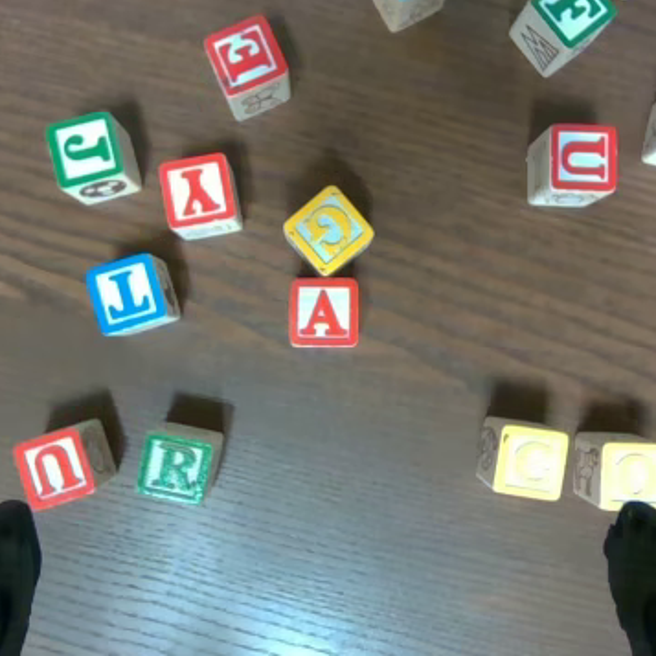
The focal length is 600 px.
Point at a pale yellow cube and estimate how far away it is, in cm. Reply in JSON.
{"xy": [622, 462], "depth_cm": 26.1}
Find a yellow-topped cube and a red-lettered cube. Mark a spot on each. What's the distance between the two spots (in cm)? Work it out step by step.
Yellow-topped cube: at (328, 230), depth ≈ 26.3 cm
Red-lettered cube: at (201, 206), depth ≈ 26.3 cm
Gap across the image ≈ 5.7 cm
Depth gap = 26.3 − 26.3 = 0.0 cm
Straight-line distance = √(gap across the image² + depth gap²) = √(5.7² + 0.0²) = 5.7 cm
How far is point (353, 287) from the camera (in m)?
0.262
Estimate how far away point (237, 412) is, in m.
0.291
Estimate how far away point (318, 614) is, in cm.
28.9
